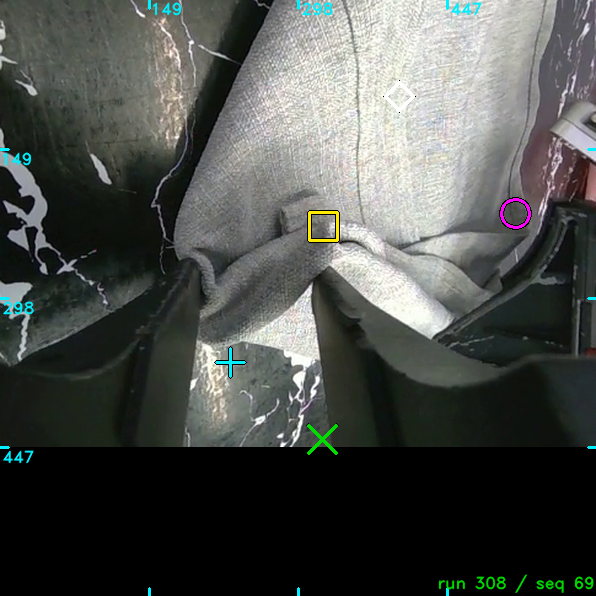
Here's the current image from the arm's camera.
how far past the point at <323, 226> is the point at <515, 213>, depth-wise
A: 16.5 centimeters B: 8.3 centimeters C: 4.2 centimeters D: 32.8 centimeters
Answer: A
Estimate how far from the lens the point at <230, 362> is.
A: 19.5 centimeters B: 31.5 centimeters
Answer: A
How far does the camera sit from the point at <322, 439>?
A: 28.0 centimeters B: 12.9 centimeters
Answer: A
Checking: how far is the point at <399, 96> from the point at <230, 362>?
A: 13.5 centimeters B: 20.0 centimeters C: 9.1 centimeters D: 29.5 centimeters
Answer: A
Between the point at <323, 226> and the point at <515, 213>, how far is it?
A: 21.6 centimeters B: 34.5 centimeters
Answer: A
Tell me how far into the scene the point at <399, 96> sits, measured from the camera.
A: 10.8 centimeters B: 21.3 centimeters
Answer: B
